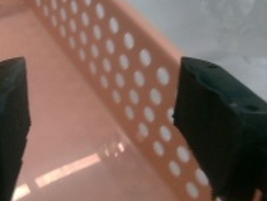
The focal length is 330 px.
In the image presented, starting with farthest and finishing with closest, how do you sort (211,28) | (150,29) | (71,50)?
(211,28) > (71,50) > (150,29)

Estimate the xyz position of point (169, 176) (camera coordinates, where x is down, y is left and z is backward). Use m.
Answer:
(0.044, -0.020, -0.196)

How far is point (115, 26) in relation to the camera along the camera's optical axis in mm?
188

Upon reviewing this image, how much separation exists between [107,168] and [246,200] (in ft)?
0.410

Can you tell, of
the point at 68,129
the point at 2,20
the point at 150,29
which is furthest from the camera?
the point at 2,20

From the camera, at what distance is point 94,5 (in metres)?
0.197

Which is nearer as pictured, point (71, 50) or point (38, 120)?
point (38, 120)

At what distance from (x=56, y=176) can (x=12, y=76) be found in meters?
0.116

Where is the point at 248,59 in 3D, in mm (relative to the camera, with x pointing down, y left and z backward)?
(-34, -93, -288)

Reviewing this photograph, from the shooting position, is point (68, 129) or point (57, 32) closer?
point (68, 129)

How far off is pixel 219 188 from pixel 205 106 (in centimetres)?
2.2

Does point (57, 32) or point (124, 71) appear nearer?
point (124, 71)

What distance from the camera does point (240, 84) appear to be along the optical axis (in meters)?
0.096

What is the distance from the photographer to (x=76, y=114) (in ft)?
0.742

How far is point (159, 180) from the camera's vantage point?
0.668ft

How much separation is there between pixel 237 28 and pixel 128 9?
168 millimetres

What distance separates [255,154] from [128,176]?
0.127 m

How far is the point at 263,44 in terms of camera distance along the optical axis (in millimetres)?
303

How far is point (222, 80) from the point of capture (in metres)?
0.098

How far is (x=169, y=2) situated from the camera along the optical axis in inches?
12.83

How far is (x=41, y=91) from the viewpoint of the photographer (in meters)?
0.234

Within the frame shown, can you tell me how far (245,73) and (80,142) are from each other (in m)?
0.147

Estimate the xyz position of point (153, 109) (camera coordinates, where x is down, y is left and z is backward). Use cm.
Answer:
(0.5, -1.0, -18.6)
